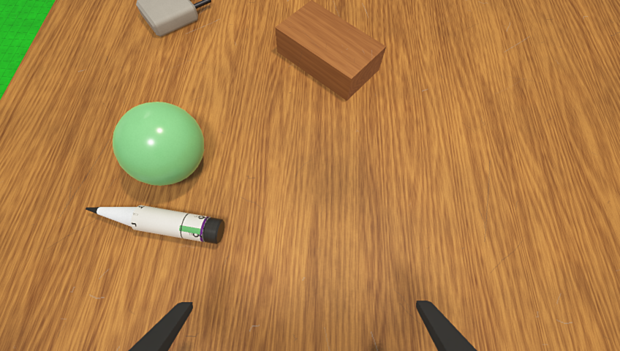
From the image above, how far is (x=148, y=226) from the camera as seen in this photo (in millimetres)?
213

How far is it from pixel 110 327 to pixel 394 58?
301mm

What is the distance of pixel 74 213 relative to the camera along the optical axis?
9.05 inches

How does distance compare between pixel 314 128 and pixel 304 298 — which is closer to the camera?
pixel 304 298

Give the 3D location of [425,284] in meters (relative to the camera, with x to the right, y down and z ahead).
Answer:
(0.077, 0.073, 0.216)

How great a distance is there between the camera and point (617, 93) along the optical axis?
289 mm

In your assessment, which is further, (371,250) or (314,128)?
(314,128)

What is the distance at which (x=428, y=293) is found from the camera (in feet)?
0.701

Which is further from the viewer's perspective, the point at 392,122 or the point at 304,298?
the point at 392,122

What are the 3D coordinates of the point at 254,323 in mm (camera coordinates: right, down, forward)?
(-35, 93, 203)

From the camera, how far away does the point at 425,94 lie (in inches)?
11.13

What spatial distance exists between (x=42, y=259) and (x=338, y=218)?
0.660 feet

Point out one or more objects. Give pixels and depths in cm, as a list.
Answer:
- charger (169, 14): 29.2 cm
- marker (166, 222): 21.2 cm
- block (329, 49): 26.5 cm
- ball (158, 143): 19.6 cm

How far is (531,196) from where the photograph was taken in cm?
24.5

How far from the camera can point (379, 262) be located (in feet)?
0.726

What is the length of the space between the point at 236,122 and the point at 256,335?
0.158 meters

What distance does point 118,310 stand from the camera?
204 millimetres

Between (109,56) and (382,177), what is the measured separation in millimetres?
263
